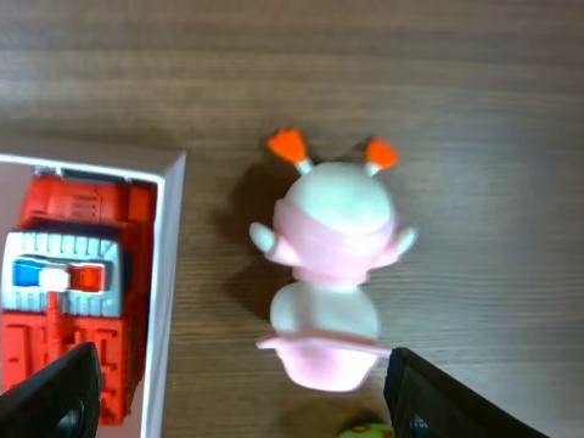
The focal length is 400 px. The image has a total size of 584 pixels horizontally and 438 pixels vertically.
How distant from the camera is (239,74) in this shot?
189 millimetres

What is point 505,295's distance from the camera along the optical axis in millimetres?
247

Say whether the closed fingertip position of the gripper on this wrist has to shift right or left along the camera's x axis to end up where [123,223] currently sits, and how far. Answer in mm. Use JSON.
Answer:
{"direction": "left", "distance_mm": 54}

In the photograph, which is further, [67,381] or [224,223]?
[224,223]

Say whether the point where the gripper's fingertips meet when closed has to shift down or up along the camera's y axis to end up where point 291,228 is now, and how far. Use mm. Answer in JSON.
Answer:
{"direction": "up", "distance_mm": 30}

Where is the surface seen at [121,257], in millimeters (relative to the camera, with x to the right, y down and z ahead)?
(-61, 14, 134)

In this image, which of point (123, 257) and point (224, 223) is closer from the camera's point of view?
point (123, 257)

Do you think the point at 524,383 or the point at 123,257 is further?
the point at 524,383

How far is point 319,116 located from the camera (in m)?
0.201

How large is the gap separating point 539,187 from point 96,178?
0.230 m

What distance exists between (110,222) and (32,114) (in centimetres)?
8.1

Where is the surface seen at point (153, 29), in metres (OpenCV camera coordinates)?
(-0.064, -0.088, 0.177)

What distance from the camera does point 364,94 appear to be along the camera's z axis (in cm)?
20.3

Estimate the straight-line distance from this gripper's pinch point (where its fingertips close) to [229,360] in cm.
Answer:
13.9

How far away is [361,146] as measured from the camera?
208mm

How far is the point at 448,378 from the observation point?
0.078m

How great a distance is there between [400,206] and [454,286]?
0.061 m

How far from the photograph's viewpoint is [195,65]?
7.23 inches

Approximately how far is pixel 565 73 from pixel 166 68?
0.675ft

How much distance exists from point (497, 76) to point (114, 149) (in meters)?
0.195

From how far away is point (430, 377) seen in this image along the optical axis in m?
0.079

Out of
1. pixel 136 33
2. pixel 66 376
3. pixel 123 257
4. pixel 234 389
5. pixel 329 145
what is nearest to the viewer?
pixel 66 376

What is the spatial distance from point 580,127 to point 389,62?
11.5cm

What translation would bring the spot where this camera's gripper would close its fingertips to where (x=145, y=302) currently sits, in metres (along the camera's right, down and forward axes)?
(-0.052, 0.001, 0.066)

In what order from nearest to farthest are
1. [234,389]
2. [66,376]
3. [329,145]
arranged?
[66,376]
[329,145]
[234,389]

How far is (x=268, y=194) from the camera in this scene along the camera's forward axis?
0.672 ft

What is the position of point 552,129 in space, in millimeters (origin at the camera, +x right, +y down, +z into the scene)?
(140, -48, 227)
